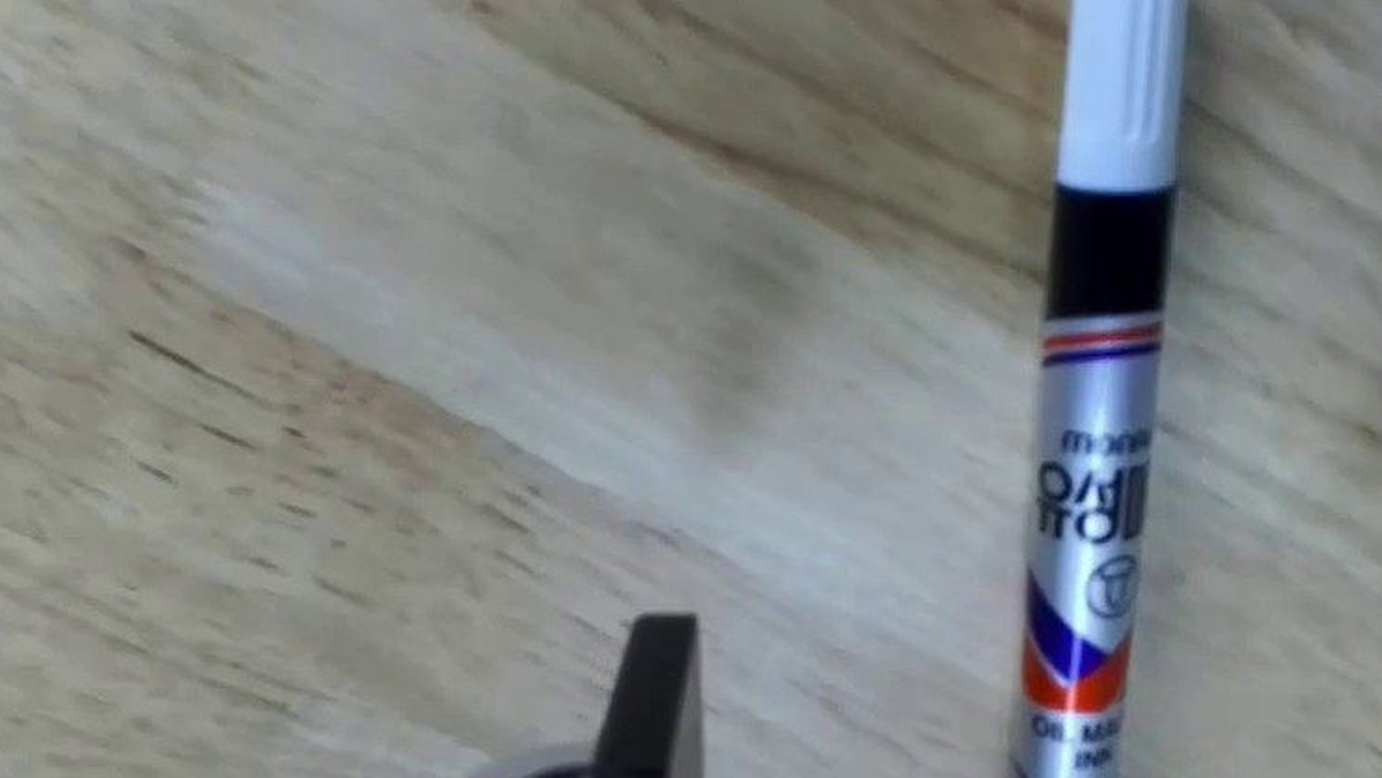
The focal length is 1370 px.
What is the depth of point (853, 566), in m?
0.204
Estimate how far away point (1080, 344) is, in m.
0.175
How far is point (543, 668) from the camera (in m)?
0.214
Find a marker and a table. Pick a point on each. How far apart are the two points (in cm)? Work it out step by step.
Marker: at (1095, 439), depth ≈ 17.9 cm
Table: at (176, 194), depth ≈ 18.7 cm
Offset across the image ≈ 12.8 cm
Depth offset = 18.7 - 17.9 = 0.8 cm
Straight-line distance = sqrt(offset across the image^2 + depth offset^2) = sqrt(12.8^2 + 0.8^2) = 12.8 cm
